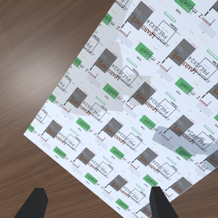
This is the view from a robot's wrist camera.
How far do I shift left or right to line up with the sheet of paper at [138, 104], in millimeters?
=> 43 millimeters right.
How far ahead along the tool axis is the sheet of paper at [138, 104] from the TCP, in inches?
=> 4.1 inches.
